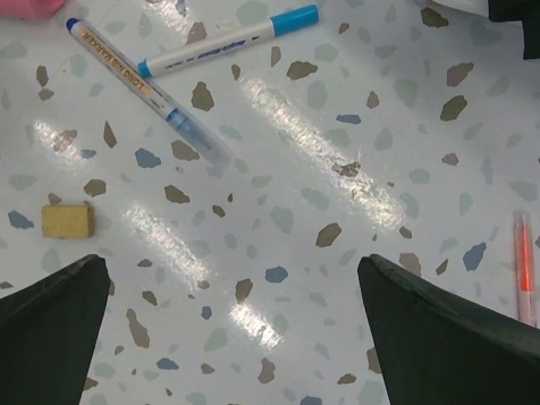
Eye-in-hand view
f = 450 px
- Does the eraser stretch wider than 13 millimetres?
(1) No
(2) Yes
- (2) Yes
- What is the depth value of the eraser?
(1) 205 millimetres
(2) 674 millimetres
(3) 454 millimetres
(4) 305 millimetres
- (4) 305 millimetres
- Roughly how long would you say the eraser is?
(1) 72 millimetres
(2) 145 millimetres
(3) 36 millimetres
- (3) 36 millimetres
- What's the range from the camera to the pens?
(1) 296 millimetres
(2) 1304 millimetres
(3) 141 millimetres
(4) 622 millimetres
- (1) 296 millimetres
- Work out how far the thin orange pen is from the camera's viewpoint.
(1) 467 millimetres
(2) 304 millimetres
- (2) 304 millimetres
